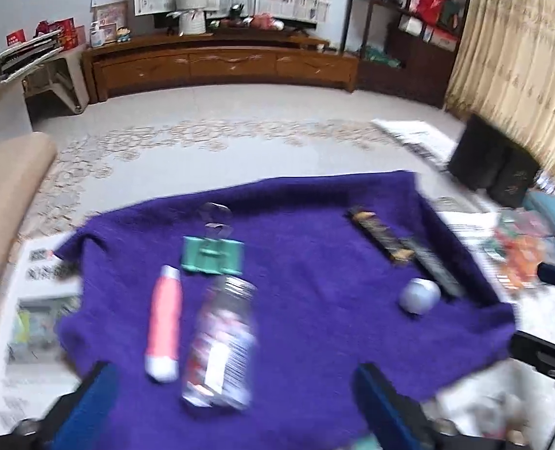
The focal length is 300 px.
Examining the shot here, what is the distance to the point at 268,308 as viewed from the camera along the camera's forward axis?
0.694 feet

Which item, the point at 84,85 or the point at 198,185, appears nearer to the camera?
the point at 198,185

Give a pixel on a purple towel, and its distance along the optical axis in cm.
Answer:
[304,284], 23.1 cm

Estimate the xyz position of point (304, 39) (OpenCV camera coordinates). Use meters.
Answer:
(0.225, -1.275, 1.762)

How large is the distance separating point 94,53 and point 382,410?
2098 millimetres

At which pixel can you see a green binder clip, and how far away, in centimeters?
(214, 254), 22.4 centimeters

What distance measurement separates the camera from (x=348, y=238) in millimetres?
278

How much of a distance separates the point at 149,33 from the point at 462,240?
209.7 centimetres

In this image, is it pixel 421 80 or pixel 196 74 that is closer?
pixel 196 74

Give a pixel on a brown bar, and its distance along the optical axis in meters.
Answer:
(380, 235), 0.275 meters

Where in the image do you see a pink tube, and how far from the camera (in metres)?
(165, 323), 0.178 metres

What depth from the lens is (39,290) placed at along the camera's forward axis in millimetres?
195

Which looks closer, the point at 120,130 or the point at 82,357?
the point at 82,357

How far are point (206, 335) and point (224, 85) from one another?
6.530 feet

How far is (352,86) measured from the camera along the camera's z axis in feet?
6.71

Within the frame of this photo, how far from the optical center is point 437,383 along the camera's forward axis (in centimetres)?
15.1

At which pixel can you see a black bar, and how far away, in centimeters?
[433, 269], 25.4 centimeters

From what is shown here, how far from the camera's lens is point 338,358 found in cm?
19.0

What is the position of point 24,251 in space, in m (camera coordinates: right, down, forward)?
(-0.251, 0.014, 0.222)

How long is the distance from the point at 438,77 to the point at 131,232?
2.90 meters

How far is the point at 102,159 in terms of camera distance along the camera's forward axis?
347mm

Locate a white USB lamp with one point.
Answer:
(419,296)

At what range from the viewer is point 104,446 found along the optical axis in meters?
0.10
